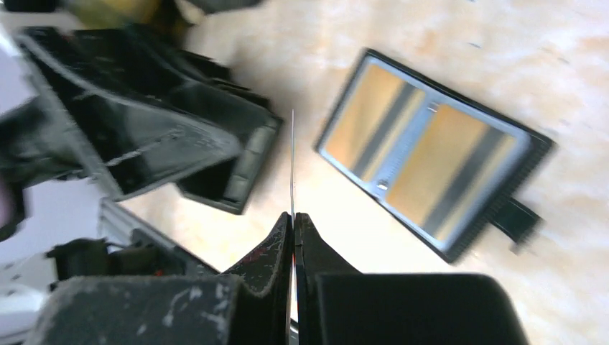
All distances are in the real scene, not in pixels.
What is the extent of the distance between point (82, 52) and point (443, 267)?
27.5 cm

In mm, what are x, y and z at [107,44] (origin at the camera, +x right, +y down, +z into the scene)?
(-134, -88, 208)

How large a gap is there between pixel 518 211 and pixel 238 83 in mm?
324

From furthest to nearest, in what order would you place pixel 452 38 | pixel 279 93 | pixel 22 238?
pixel 22 238
pixel 279 93
pixel 452 38

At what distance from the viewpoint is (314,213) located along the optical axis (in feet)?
1.023

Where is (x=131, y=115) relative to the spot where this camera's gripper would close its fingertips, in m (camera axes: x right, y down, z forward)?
(-0.095, -0.054, 0.026)

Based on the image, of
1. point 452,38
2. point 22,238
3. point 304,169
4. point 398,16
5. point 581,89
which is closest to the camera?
point 581,89

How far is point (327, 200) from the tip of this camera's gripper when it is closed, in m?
0.154

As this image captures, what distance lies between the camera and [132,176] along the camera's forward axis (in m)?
0.189

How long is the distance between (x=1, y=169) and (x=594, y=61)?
394 millimetres

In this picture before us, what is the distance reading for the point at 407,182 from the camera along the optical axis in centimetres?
23.8

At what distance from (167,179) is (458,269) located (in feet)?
0.685

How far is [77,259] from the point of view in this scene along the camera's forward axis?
0.423 m

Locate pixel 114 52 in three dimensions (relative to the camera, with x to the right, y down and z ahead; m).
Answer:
(-0.131, -0.084, 0.211)

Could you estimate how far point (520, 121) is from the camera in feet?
0.652

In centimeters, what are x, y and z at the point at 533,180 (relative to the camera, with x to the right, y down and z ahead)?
(14.4, 0.4, 19.4)

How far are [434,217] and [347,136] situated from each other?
9.8 centimetres

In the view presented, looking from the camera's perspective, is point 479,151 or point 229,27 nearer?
point 479,151

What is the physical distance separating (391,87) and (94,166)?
0.211m

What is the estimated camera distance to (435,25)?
234 mm

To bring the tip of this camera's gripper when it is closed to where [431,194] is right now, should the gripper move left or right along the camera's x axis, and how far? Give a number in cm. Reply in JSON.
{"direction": "right", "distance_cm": 9.6}

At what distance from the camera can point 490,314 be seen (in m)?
0.031

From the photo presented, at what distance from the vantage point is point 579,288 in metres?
0.180

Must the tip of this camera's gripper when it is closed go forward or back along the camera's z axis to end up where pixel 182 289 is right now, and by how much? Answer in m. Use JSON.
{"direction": "back", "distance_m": 0.116}

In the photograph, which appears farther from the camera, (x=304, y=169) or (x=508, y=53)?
(x=304, y=169)

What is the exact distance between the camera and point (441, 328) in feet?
0.100

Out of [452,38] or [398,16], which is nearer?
[452,38]
